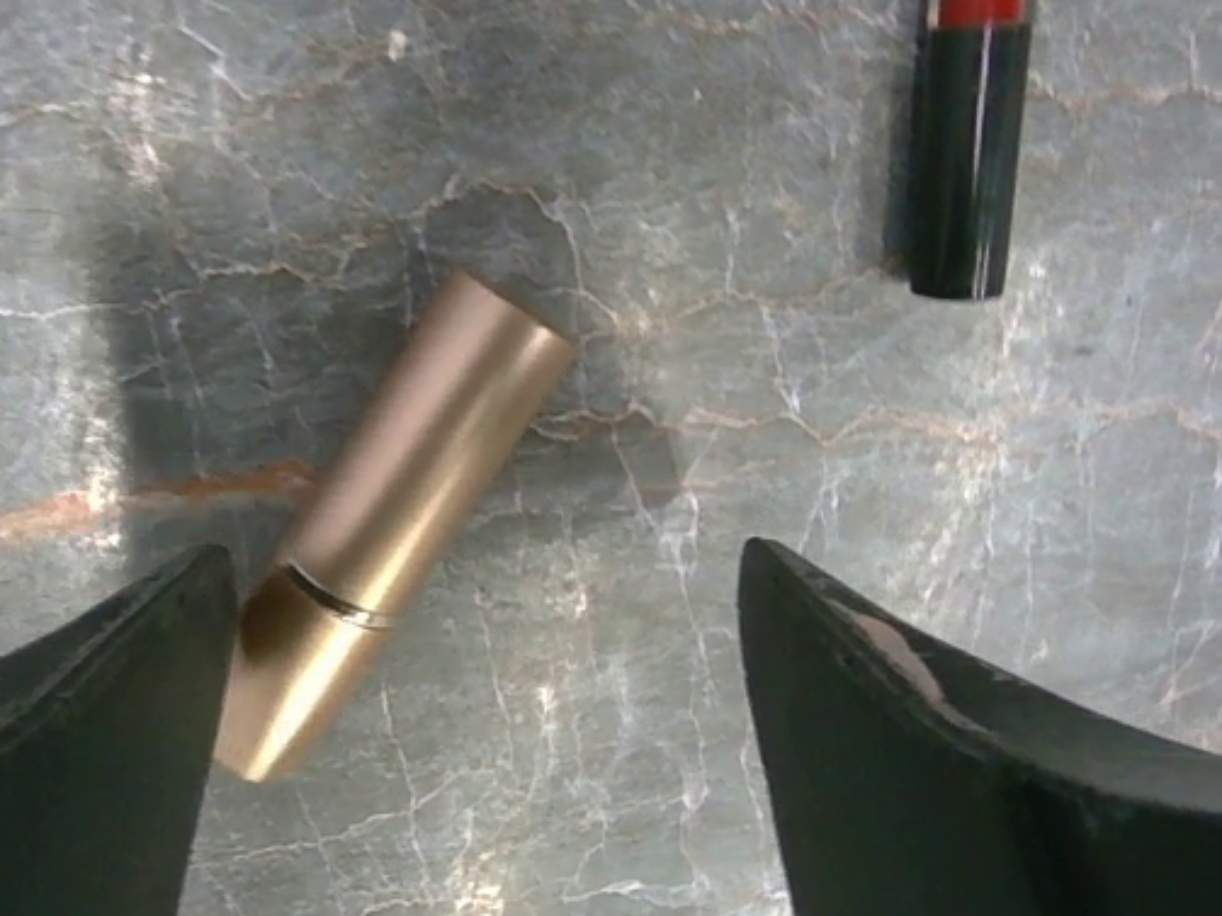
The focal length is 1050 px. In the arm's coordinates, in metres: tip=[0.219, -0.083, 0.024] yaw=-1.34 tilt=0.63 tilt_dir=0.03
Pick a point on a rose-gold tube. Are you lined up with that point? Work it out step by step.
Rose-gold tube: at (482, 363)
Spot straight below the gripper: (466, 527)
Error right in the picture ≈ 0.001 m
Error up in the picture ≈ 0.031 m
Picture right, in the arm's axes = (cos(yaw), sin(yaw)) = (cos(-1.34), sin(-1.34)) = (0.229, -0.973)
Picture up, in the arm's axes = (-sin(yaw), cos(yaw)) = (0.973, 0.229)
Move = error right × picture right + error up × picture up = 0.001 × (0.229, -0.973) + 0.031 × (0.973, 0.229) = (0.030, 0.006) m
Target = tip + move = (0.219, -0.083) + (0.030, 0.006) = (0.249, -0.077) m
Distance to move = √(0.030² + 0.006²) = 0.031 m
Lined up (within 0.02 m)? 0.031 ≥ 0.02, so no
